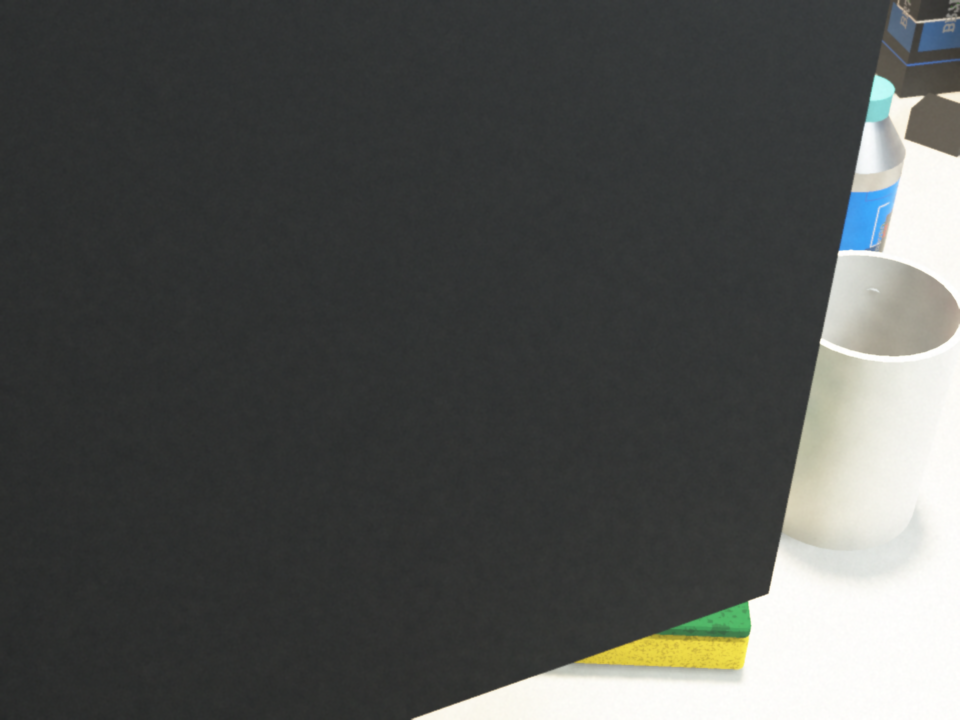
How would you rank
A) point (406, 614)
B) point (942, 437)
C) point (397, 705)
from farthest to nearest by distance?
point (942, 437) > point (397, 705) > point (406, 614)

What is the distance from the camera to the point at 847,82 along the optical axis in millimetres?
347

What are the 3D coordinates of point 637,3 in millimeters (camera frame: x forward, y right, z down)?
(307, 36, -82)

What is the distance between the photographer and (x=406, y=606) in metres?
0.40

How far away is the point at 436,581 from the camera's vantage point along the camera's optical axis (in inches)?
15.84

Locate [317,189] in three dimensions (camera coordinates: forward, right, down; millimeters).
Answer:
(302, -37, -39)

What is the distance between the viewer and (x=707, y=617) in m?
0.55

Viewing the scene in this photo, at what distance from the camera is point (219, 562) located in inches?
14.22

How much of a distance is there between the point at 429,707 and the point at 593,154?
0.670ft

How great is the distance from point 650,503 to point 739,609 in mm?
149

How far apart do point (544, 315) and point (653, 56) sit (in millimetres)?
75

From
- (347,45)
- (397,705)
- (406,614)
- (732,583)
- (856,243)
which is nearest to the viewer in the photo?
(347,45)

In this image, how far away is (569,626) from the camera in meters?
0.44

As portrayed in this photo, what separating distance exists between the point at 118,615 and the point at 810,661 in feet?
1.04

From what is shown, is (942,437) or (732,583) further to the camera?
(942,437)

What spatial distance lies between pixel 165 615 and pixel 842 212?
0.22 m

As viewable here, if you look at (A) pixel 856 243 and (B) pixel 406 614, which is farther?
(A) pixel 856 243

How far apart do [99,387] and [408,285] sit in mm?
78

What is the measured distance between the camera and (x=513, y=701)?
546 millimetres

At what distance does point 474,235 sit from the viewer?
328 millimetres

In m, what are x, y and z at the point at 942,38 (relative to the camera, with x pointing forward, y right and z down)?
(0.911, 0.316, -0.219)

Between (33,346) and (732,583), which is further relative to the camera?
(732,583)

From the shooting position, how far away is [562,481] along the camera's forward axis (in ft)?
1.30
